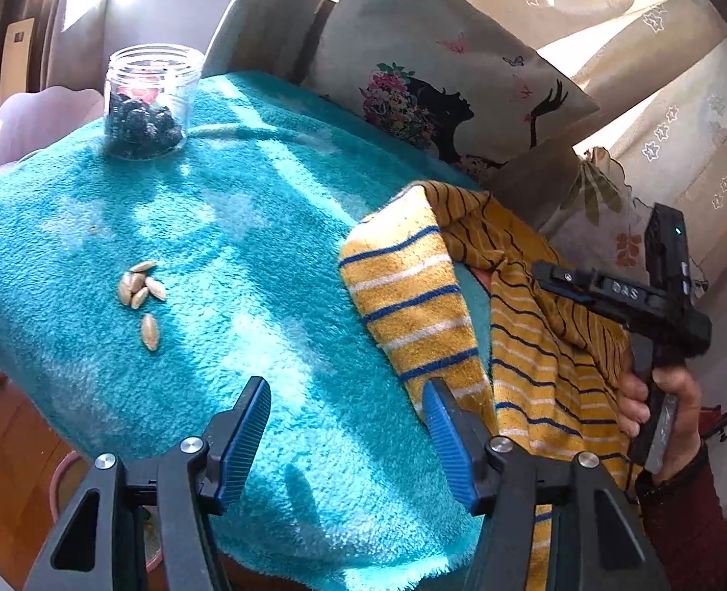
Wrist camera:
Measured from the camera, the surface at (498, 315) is 28 cm away.
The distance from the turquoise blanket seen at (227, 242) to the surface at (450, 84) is 34 cm.
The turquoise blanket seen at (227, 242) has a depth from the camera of 19 cm.
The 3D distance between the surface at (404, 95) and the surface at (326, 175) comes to 20 cm.
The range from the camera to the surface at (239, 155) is 25 cm.
